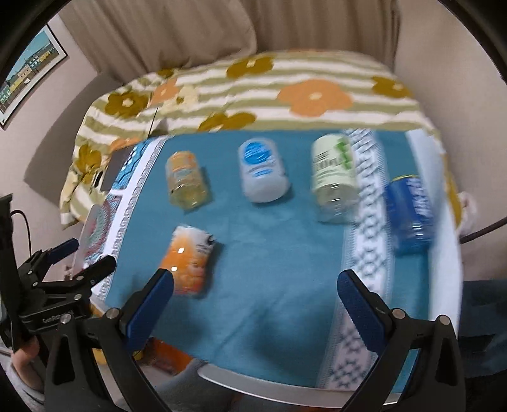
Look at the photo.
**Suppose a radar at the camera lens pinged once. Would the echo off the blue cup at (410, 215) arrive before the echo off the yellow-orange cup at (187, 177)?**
yes

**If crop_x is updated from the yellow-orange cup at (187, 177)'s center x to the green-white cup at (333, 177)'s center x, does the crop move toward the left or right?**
right

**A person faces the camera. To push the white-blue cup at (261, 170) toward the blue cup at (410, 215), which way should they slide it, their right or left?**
left

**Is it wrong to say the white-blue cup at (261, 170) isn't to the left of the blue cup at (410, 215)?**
yes

